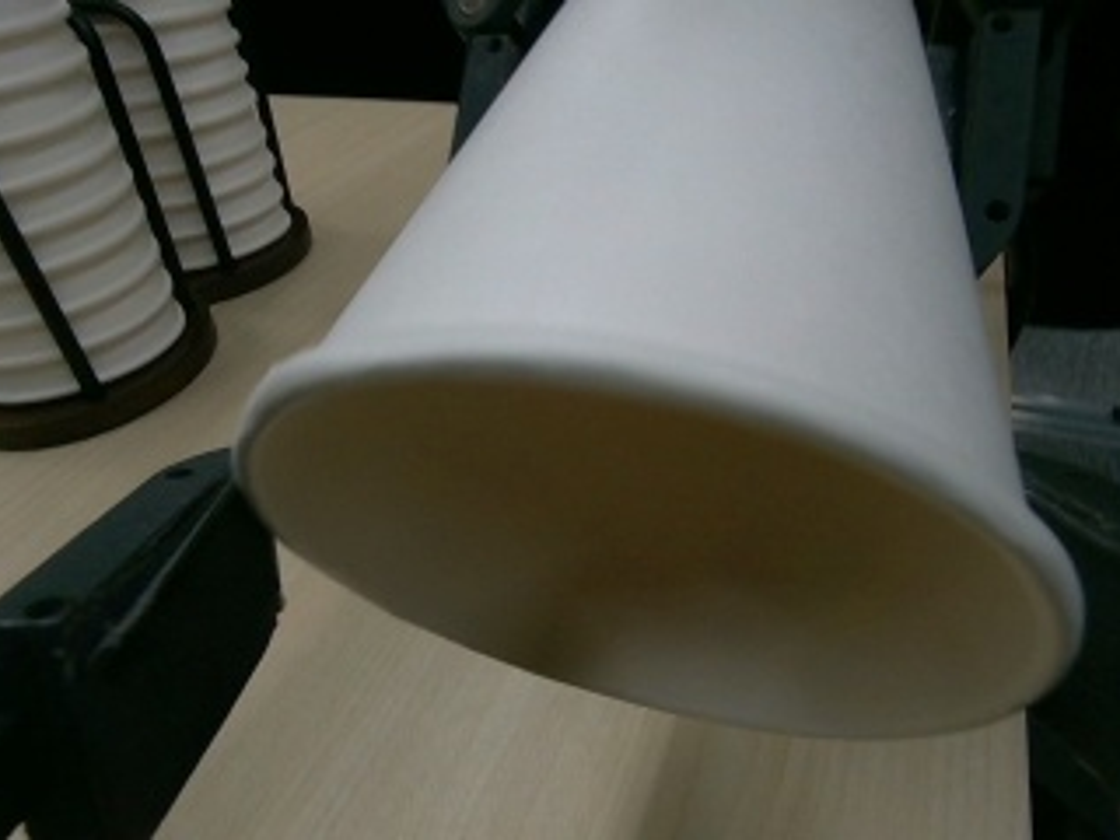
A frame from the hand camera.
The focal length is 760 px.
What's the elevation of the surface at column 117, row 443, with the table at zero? It's 0.0 centimetres up.
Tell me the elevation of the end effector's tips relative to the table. I'd estimate 9.3 centimetres.
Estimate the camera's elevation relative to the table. The camera is at 17.1 centimetres.
